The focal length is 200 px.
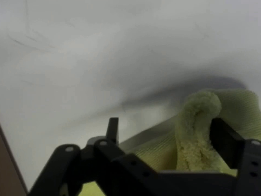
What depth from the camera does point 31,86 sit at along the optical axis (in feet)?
0.684

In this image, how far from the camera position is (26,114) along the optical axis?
0.215m

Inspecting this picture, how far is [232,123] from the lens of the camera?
170 mm

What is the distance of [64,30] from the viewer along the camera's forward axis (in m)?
0.193

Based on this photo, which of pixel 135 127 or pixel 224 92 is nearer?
pixel 224 92

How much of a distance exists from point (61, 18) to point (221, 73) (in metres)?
0.158

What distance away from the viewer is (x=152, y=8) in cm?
17.8

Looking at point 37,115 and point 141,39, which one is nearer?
point 141,39

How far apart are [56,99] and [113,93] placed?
6.1cm

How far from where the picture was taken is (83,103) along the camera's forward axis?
205mm

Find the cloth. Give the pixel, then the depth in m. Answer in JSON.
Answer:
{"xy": [196, 130], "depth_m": 0.168}

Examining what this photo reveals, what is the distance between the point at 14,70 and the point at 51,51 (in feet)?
0.150

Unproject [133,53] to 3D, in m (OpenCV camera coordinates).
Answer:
(0.003, -0.042, 0.189)

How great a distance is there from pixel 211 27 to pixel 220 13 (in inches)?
0.51

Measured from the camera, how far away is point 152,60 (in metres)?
0.189

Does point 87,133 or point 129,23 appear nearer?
point 129,23

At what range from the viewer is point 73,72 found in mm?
200

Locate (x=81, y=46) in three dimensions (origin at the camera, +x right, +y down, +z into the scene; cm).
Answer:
(-4.8, -5.0, 19.4)
